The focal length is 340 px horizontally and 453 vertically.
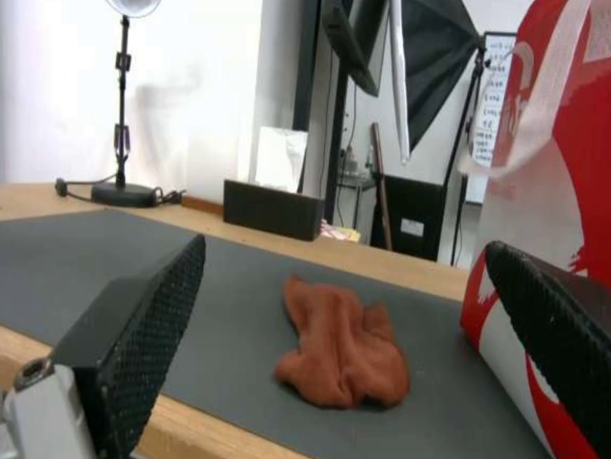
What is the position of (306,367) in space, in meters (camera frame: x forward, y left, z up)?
(0.288, -0.001, -0.087)

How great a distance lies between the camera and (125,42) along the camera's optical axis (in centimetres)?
82.5

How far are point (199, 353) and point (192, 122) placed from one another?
73.1 cm

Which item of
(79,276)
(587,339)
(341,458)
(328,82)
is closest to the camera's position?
(587,339)

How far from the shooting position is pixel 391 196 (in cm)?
269.0

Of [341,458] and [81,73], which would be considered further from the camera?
[81,73]

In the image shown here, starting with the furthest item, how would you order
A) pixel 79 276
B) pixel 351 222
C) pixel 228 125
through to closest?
pixel 351 222, pixel 228 125, pixel 79 276

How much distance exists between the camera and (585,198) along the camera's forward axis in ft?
0.792

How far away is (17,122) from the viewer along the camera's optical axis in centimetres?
114.3

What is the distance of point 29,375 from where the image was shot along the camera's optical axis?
0.226 feet

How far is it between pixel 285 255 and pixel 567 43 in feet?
1.636

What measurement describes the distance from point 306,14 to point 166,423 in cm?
94.0

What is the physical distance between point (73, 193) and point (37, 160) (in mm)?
401

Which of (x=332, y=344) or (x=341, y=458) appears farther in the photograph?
(x=332, y=344)

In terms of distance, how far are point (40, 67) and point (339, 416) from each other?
1290mm

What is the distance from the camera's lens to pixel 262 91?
95.9 centimetres

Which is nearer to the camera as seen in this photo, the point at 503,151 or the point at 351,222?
the point at 503,151

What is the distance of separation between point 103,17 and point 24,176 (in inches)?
19.49

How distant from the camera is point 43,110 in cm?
111.0

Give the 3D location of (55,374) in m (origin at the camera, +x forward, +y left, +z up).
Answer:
(0.069, 0.050, -0.022)

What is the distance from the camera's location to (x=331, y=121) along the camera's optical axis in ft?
4.627

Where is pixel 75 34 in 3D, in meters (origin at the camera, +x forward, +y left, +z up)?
(1.051, 0.692, 0.440)

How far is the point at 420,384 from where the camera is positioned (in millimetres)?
331
